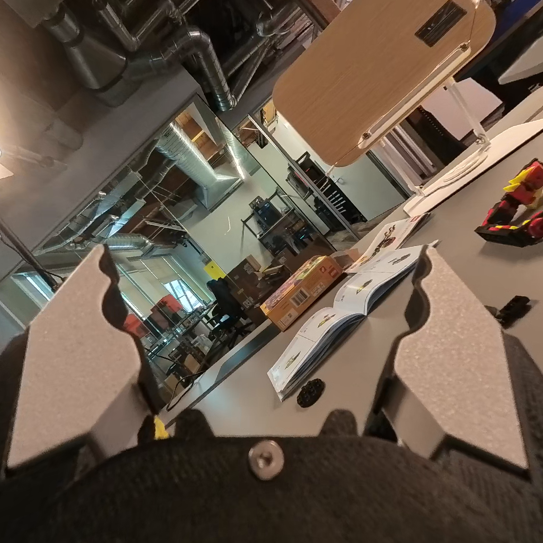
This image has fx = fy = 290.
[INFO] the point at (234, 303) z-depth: 168.7 in.
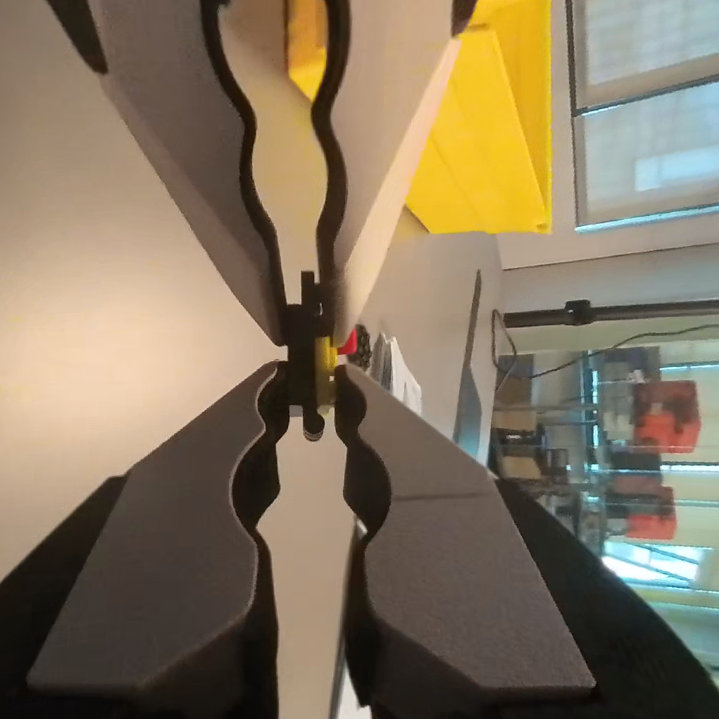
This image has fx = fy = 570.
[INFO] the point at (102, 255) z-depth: 7.1 in.
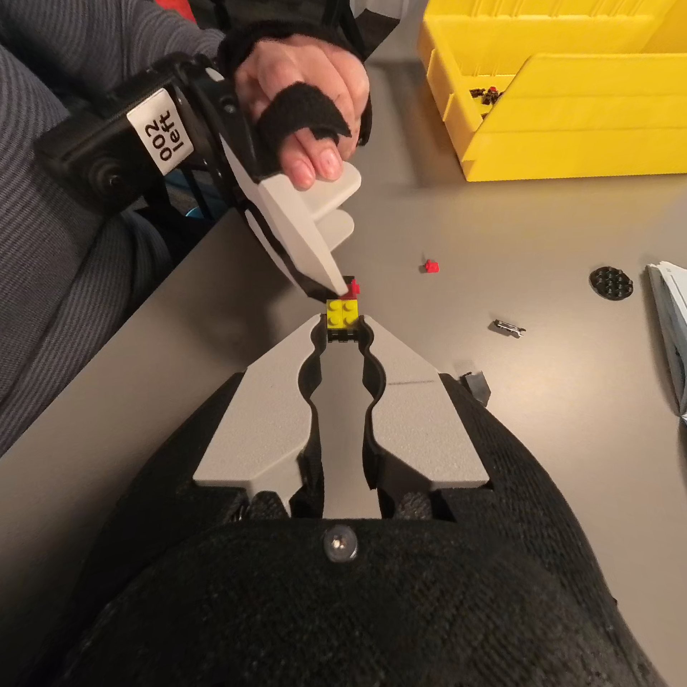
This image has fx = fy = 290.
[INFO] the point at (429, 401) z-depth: 3.3 in.
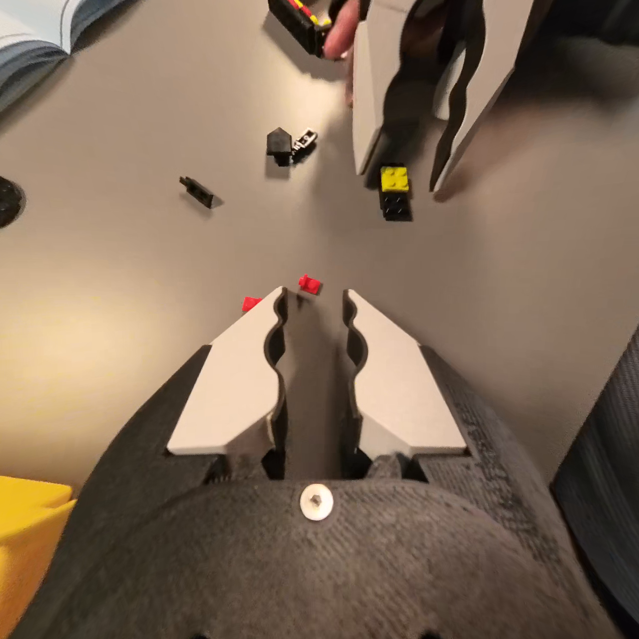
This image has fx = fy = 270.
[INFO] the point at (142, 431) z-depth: 2.6 in.
